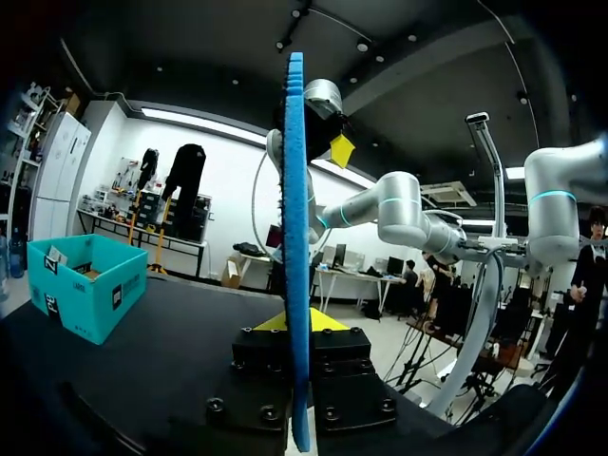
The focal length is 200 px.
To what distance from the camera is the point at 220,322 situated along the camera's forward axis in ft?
1.884

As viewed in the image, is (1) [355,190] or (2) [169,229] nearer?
(2) [169,229]

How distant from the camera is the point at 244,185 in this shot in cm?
312.3

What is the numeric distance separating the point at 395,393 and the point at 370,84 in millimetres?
2468

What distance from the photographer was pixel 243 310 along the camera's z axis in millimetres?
740

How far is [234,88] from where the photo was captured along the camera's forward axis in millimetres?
2562

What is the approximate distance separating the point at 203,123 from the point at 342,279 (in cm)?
383.3

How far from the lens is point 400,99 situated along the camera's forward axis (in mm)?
2060

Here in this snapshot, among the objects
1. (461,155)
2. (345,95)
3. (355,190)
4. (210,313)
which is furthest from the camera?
(355,190)

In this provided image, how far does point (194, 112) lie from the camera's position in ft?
7.543

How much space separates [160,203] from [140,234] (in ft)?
2.743

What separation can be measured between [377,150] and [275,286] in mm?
3204

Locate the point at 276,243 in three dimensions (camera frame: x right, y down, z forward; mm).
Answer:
(-416, 177, 3277)

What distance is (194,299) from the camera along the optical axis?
2.214 ft

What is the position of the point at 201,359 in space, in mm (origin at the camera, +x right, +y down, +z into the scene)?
(-231, 292, 352)

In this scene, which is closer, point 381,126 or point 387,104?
point 387,104

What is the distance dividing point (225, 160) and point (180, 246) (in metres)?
1.590

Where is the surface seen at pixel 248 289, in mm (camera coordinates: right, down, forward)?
(-874, 916, 3093)

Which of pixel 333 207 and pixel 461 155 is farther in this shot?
pixel 461 155

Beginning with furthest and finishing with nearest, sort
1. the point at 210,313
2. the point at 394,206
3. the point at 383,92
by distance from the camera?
the point at 383,92 → the point at 210,313 → the point at 394,206

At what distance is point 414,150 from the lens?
3107 millimetres

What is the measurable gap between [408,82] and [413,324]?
260.0 centimetres

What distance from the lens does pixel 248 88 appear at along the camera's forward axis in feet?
8.581
